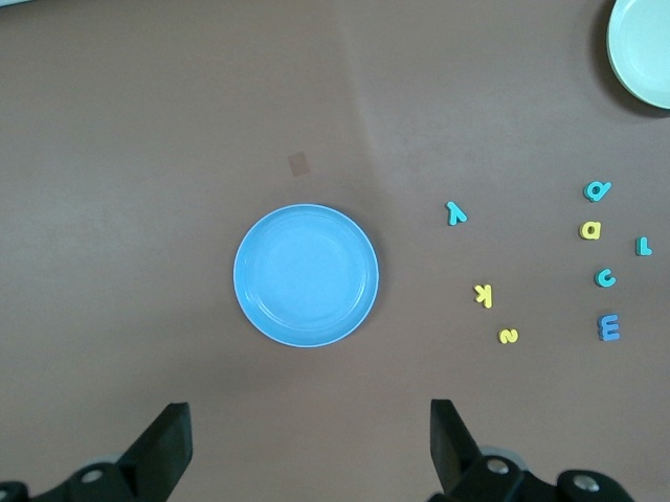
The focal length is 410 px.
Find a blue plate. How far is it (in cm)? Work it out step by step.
Location: (306, 274)
Endpoints: (241, 308), (371, 243)
Span in the image = sqrt((371 - 241)**2 + (308 - 243)**2) = 145 px
True span ~ 20.0 cm
Distance = focal length * true span / span in the image = 410 * 20.0 / 145 = 56.6 cm
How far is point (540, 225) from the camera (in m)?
0.568
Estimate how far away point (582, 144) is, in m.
0.557
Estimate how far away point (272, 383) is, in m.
0.594
